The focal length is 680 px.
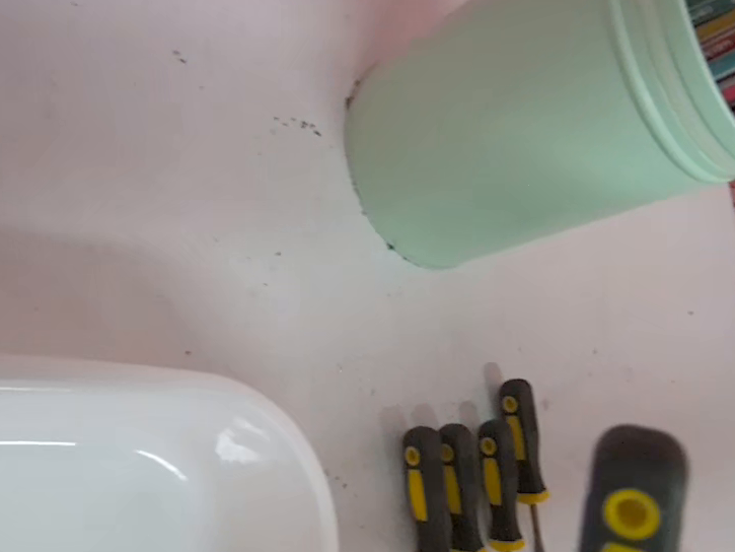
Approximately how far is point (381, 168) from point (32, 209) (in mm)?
153

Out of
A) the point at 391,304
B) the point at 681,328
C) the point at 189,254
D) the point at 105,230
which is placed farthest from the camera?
the point at 681,328

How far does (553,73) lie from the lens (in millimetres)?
250

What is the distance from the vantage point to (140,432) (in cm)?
22.9

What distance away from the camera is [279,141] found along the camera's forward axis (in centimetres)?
30.9

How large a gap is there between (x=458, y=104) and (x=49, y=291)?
0.559ft

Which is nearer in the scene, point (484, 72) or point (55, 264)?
point (55, 264)

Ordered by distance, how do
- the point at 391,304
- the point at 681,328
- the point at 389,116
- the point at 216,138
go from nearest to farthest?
1. the point at 216,138
2. the point at 389,116
3. the point at 391,304
4. the point at 681,328

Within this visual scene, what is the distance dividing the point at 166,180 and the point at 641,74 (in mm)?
172

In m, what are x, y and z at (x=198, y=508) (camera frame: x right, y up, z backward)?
(-0.064, -0.081, -0.242)

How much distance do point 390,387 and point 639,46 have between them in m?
0.168

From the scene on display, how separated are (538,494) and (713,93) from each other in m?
0.207

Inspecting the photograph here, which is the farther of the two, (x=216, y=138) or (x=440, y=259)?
(x=440, y=259)

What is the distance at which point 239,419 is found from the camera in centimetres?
20.3

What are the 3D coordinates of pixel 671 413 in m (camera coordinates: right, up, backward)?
(0.211, -0.092, -0.491)

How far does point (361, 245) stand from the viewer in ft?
1.082

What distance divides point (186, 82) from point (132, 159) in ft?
0.140

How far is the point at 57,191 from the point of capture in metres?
0.238

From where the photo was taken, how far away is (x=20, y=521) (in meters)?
0.204

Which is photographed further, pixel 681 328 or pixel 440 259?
pixel 681 328

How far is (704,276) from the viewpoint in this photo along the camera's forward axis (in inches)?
22.15

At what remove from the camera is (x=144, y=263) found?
0.254m

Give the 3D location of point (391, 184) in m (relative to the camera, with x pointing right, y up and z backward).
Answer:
(0.010, 0.038, -0.319)
